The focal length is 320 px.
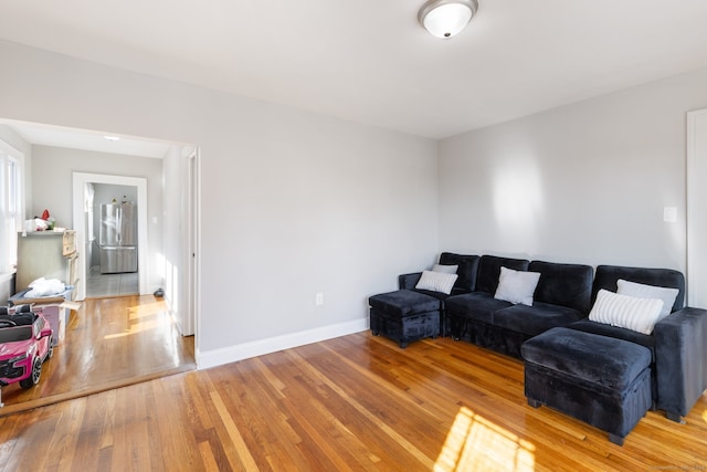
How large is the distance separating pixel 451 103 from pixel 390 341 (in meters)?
2.60

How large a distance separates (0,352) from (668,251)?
5.20m

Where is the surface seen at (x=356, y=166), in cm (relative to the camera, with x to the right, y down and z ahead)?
(3, -83, 384)

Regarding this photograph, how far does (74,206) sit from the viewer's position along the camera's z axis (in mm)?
5156

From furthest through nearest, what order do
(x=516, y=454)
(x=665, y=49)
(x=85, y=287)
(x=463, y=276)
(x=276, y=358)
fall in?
1. (x=85, y=287)
2. (x=463, y=276)
3. (x=276, y=358)
4. (x=665, y=49)
5. (x=516, y=454)

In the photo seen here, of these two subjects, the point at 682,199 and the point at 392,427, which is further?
the point at 682,199

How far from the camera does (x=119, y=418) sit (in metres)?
2.15

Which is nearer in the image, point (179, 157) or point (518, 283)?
point (518, 283)

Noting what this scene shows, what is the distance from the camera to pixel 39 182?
4918mm

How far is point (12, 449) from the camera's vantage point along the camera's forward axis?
1829 mm

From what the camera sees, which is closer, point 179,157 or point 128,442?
point 128,442

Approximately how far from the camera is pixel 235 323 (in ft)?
10.0

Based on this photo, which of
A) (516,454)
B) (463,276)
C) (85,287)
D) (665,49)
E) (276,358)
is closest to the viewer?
(516,454)

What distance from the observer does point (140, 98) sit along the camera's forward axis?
8.44 feet

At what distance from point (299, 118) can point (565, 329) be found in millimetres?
3068

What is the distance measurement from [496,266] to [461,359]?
4.00 ft

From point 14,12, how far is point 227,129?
4.58 feet

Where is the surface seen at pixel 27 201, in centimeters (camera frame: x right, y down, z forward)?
(-470, -49, 463)

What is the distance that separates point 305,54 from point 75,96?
1698mm

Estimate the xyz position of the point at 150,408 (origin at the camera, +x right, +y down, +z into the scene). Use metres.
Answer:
(-1.43, 1.21, 2.27)

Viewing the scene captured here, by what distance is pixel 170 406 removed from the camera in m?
2.30

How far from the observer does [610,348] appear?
2076mm

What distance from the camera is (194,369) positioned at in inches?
112
